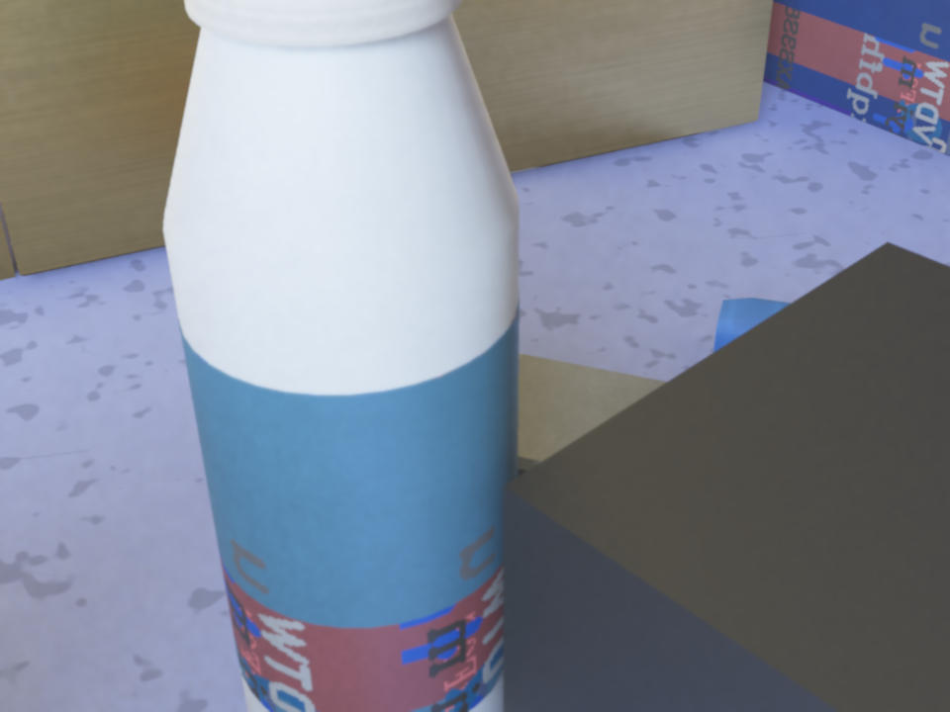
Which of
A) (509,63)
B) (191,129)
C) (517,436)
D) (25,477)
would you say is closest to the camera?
(191,129)

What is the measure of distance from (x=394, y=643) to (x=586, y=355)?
12.6cm

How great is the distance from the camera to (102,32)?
0.282 metres

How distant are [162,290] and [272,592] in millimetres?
157

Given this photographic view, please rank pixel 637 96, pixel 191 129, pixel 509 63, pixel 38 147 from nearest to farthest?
pixel 191 129 < pixel 38 147 < pixel 509 63 < pixel 637 96

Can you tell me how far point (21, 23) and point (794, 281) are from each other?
0.614 feet

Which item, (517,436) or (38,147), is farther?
(38,147)

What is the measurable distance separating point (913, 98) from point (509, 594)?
25.6 cm

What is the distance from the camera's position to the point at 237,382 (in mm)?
143

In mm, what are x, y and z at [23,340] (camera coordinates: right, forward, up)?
(-103, 286, 4)

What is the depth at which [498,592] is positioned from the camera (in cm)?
17.3

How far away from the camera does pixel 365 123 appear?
12.9cm

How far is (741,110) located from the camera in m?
0.369

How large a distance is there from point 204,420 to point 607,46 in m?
0.217

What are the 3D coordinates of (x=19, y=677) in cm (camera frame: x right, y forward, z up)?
(-7.4, 20.4, -5.3)

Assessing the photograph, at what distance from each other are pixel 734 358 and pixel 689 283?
5.22 inches

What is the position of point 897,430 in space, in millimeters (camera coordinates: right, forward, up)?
(54, 159, -9)

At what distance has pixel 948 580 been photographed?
0.450ft

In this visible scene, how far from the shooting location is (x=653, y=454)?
0.156m

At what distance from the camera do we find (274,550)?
15.7cm

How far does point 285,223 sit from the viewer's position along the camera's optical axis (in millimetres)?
131

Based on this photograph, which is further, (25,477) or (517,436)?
(25,477)
